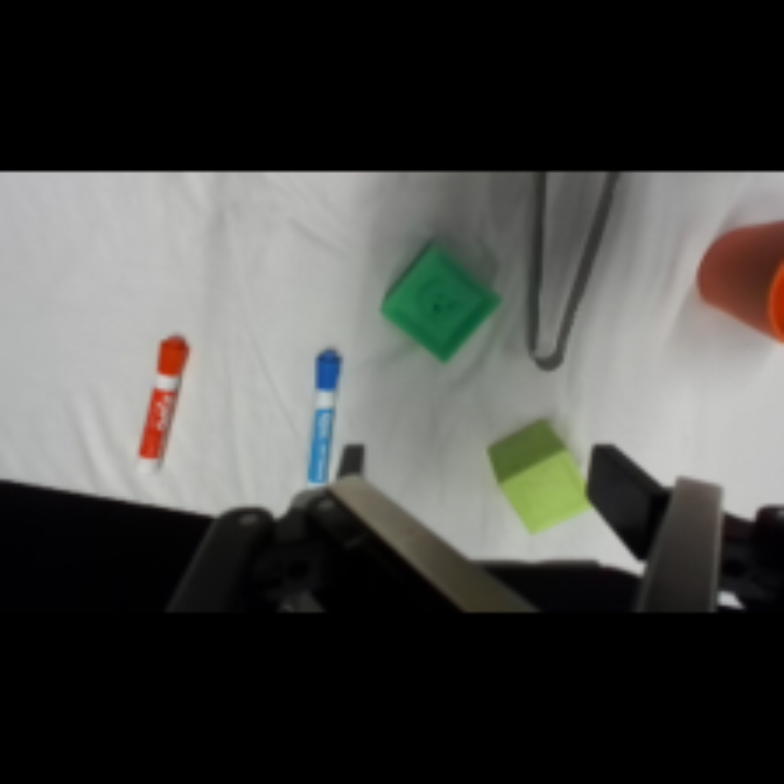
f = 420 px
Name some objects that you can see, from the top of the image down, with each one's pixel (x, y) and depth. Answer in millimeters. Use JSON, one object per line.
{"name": "orange cup", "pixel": [740, 274], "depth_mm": 269}
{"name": "green block", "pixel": [435, 302], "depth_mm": 272}
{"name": "red marker", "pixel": [173, 355], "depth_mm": 328}
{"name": "blue marker", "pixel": [327, 365], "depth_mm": 324}
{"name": "green block", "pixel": [540, 481], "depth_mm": 315}

